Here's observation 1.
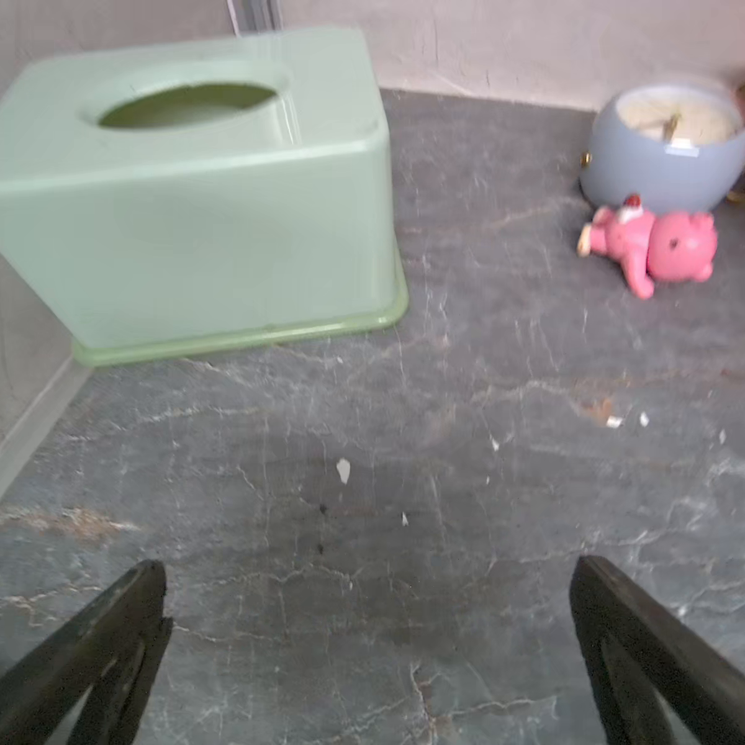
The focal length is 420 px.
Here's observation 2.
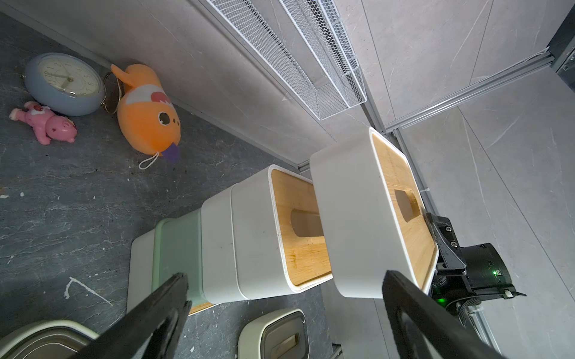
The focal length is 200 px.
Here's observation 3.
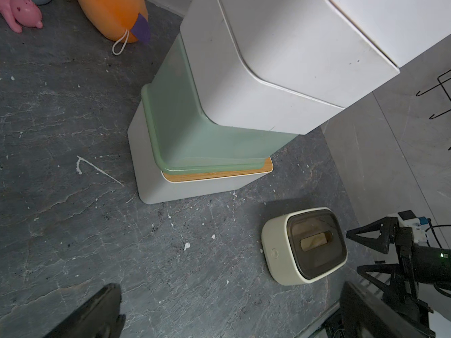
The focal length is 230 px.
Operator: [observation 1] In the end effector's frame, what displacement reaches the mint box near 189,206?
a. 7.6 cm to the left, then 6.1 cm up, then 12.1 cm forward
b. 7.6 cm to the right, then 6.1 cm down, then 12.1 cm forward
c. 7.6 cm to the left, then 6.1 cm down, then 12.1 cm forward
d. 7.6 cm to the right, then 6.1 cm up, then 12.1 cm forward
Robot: a
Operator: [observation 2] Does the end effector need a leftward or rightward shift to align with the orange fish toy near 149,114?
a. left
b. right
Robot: a
